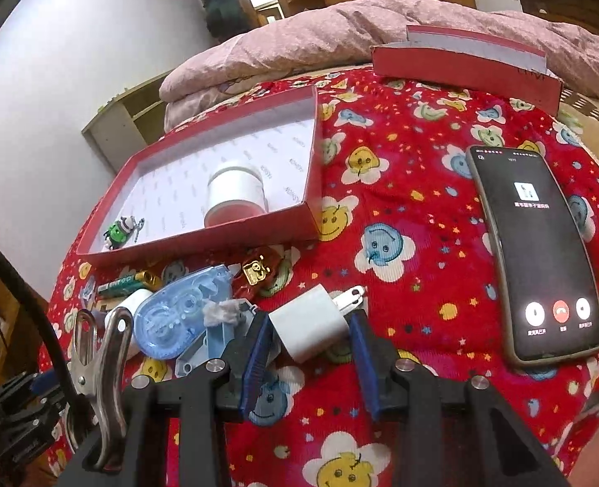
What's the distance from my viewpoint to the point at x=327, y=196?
17.9 cm
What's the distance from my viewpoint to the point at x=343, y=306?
12.1 cm
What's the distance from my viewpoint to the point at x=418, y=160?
16.9 cm
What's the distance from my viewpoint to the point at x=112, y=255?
19.2 cm
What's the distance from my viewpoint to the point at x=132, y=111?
112.1 cm
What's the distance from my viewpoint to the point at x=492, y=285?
10.8 cm
